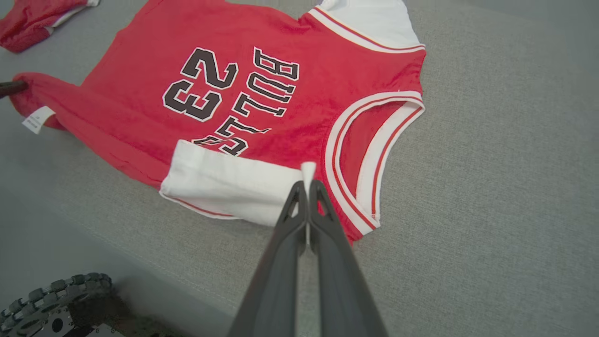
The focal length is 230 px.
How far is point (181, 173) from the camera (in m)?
0.162
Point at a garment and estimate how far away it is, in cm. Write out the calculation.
Location: (221, 98)
Edge pixels: (48, 120), (413, 120)
Apparent span = 413 − 48 = 365 px
Physical span ≈ 41.8 cm
Distance = focal length × physical span ÷ apparent span = 230 × 41.8 ÷ 365 = 26.3 cm
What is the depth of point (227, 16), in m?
0.320
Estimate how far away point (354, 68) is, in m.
0.279
